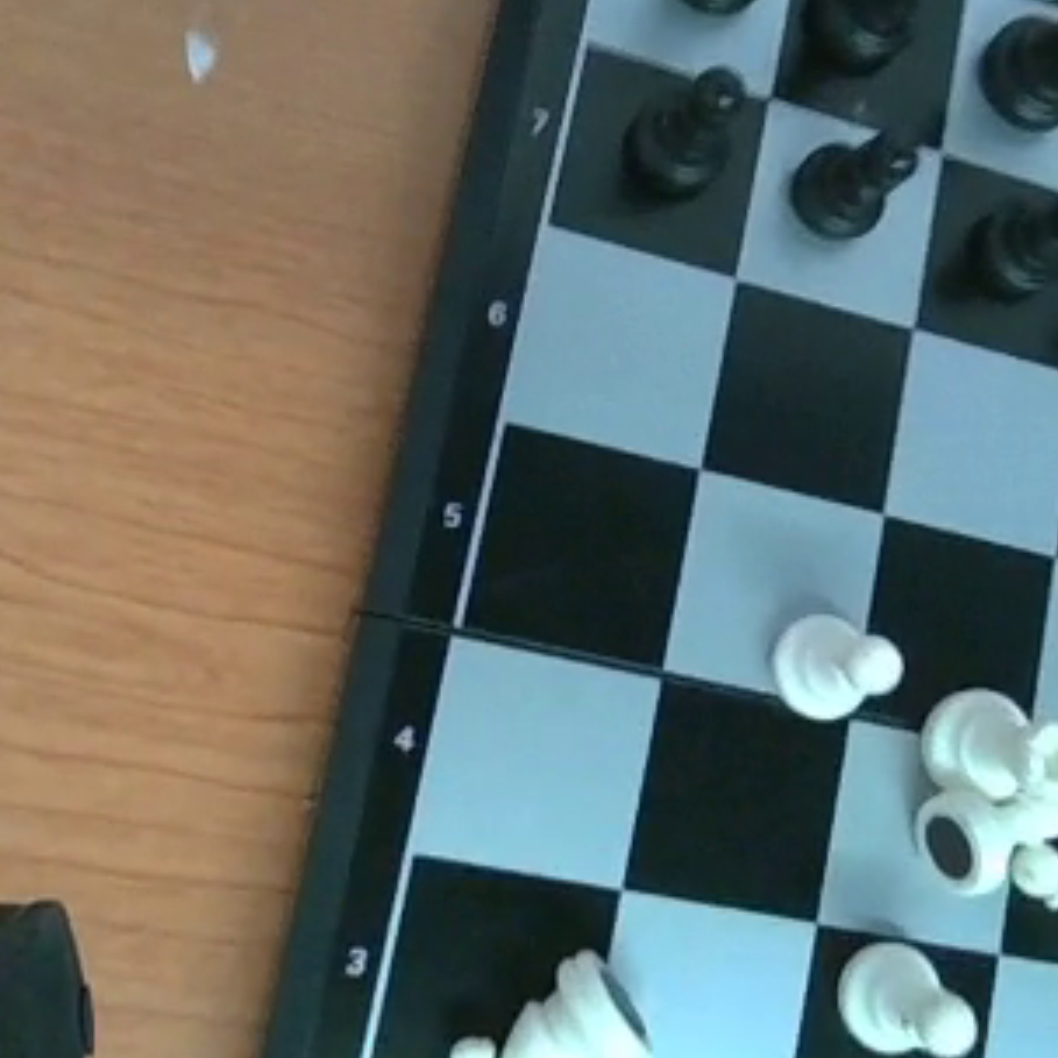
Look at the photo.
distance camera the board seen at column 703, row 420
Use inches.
Around 8.4 inches.

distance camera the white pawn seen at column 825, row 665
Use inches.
Around 8.0 inches.

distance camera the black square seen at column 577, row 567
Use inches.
Around 8.1 inches.

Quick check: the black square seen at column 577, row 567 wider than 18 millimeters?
Yep.

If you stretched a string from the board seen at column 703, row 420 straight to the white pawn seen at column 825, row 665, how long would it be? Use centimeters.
Around 4.2 centimeters.

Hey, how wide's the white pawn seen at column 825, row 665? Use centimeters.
Around 1.6 centimeters.

